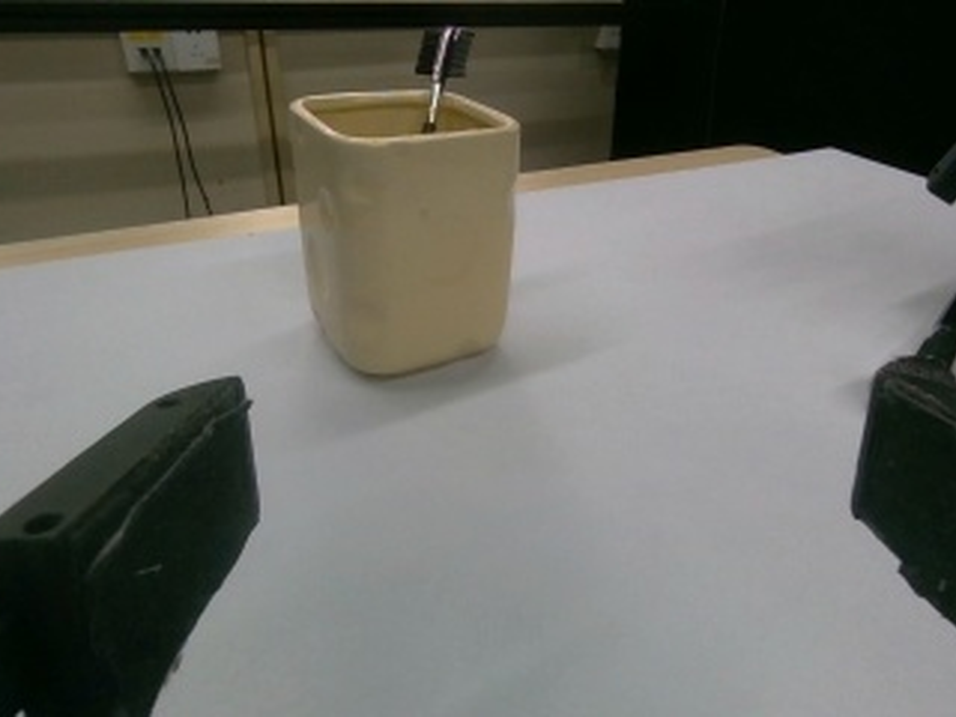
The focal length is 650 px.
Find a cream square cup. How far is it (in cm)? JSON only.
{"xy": [404, 192], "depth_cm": 24.7}
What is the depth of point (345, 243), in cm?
25.7
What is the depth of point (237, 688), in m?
0.174
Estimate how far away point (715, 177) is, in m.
0.577
